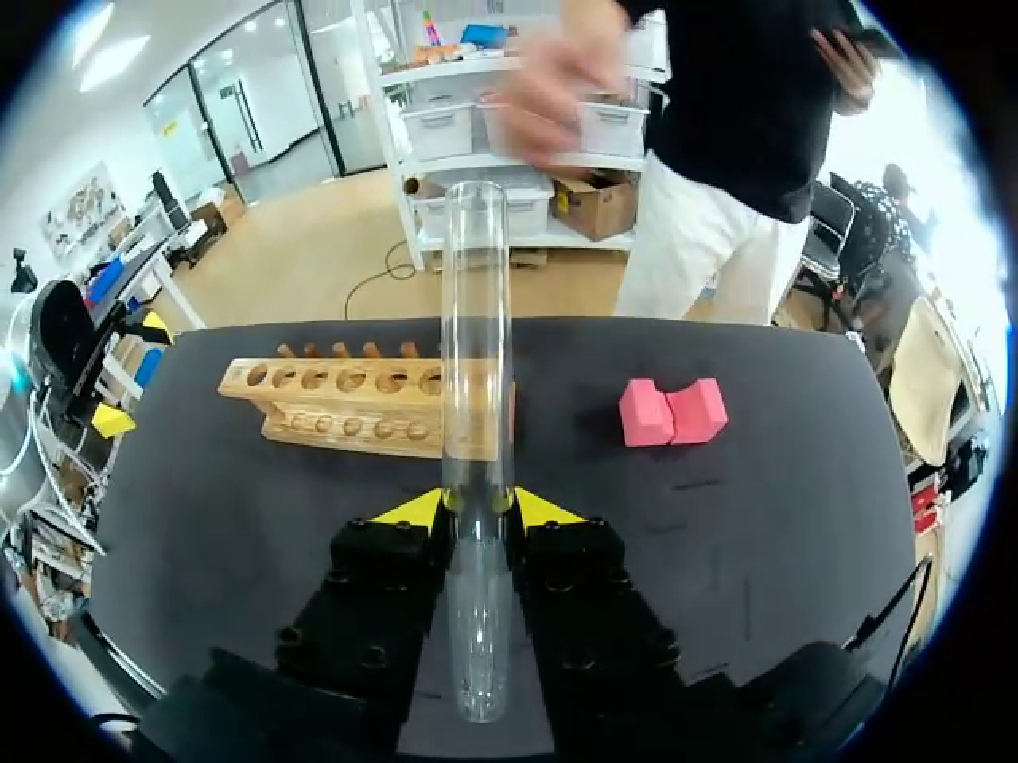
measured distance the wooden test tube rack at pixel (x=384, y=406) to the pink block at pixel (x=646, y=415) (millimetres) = 183
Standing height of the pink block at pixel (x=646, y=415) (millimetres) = 40
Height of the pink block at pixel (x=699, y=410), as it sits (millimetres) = 42
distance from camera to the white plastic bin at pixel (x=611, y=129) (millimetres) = 1001
